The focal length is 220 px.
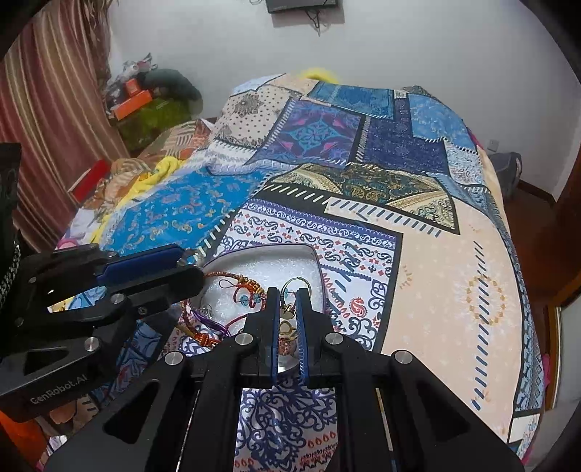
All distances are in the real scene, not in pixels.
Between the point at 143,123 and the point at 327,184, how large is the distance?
155.8 centimetres

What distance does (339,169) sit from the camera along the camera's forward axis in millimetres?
332

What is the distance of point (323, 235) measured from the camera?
214mm

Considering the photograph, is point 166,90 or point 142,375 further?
point 166,90

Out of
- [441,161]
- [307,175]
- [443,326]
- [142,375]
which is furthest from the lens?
[441,161]

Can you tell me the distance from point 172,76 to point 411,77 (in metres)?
1.52

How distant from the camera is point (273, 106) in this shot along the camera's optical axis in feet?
1.66

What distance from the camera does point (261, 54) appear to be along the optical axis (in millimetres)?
1032

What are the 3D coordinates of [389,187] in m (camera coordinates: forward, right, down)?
(0.249, 0.131, -0.064)

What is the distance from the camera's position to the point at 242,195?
0.29 metres

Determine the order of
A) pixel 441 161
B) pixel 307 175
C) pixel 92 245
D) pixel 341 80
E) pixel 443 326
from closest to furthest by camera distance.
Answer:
pixel 92 245 < pixel 443 326 < pixel 307 175 < pixel 441 161 < pixel 341 80

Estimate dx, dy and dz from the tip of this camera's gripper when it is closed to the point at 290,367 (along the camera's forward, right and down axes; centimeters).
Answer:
(-1.2, 0.3, 3.8)

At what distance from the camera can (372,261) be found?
188 millimetres

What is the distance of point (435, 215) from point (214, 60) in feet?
5.36

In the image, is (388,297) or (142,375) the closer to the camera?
(142,375)

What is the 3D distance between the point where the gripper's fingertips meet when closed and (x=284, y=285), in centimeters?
3.0

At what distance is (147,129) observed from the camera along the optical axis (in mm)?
1210

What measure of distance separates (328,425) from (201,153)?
22.55 inches

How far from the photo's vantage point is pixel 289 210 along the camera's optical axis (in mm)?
235

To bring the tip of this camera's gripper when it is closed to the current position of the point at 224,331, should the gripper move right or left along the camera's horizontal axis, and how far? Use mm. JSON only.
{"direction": "left", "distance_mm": 38}

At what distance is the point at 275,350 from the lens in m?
0.07

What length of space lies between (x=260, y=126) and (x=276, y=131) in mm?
44

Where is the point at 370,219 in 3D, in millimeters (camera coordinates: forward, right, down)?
(216, 89, -21)

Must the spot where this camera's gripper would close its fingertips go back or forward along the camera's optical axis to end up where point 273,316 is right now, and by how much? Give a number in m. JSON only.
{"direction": "back", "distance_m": 0.035}

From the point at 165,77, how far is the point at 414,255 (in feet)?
5.60

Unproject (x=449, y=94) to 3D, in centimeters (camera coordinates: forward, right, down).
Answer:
(81.2, 95.8, -83.8)

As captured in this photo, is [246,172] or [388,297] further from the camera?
[246,172]
